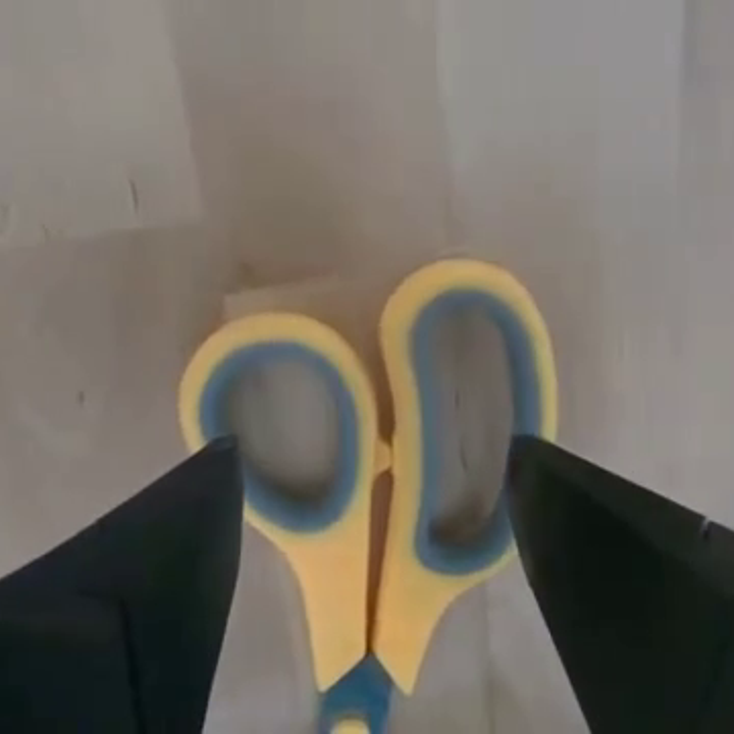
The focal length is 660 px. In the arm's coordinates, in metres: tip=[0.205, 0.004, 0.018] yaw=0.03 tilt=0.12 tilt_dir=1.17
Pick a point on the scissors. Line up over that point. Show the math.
Scissors: at (368, 459)
Where the gripper would land: (349, 421)
Error right in the image: about 0.004 m
Error up in the image: about -0.008 m
Image right, in the arm's axes = (cos(yaw), sin(yaw)) = (cos(0.03), sin(0.03)) = (1.000, 0.030)
Image up, in the arm's axes = (-sin(yaw), cos(yaw)) = (-0.030, 1.000)
Move = error right * image right + error up * image up = 0.004 * (1.000, 0.030) + (-0.008) * (-0.030, 1.000) = (0.004, -0.008) m
Target = tip + move = (0.205, 0.004) + (0.004, -0.008) = (0.209, -0.004) m
Distance to move = sqrt(0.004^2 + (-0.008)^2) = 0.009 m
Lined up before moving (within 0.02 m)? 0.009 < 0.02, so yes
